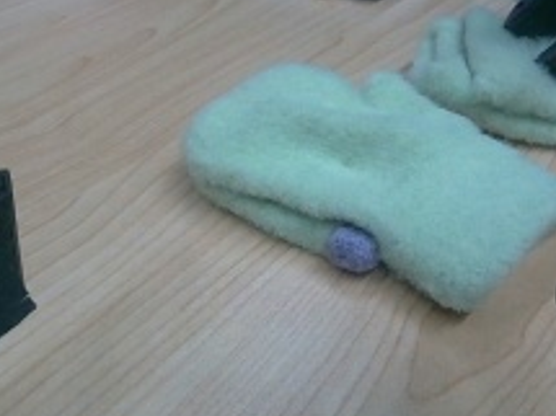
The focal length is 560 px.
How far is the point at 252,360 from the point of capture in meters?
0.148

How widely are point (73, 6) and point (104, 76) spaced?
0.106 m

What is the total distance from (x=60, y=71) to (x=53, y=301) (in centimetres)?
15.3

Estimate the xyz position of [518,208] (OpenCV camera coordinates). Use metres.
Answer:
(0.066, 0.000, 0.161)

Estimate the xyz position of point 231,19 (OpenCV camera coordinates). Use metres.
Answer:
(-0.027, -0.106, 0.310)

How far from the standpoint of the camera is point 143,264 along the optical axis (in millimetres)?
175

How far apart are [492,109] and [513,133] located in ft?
0.038

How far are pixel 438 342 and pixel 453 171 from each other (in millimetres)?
52

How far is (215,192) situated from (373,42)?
0.458 ft

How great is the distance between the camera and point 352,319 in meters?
0.157

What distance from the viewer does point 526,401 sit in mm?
138

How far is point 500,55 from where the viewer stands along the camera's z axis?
215 millimetres

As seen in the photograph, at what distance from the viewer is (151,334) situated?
0.509ft

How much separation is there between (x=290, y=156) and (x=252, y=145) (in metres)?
0.013

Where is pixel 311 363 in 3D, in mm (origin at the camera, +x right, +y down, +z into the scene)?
(8, 40, 147)

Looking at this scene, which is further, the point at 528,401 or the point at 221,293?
the point at 221,293

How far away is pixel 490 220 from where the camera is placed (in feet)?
0.517

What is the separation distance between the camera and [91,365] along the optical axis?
0.148 meters

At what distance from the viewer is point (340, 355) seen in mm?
149

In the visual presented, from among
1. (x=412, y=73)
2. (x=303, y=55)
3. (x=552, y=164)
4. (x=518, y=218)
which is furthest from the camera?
(x=303, y=55)

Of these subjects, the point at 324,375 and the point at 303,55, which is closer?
the point at 324,375

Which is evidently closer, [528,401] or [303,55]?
[528,401]

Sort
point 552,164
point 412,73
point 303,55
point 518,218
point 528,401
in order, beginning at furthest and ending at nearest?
point 303,55 > point 412,73 > point 552,164 > point 518,218 > point 528,401
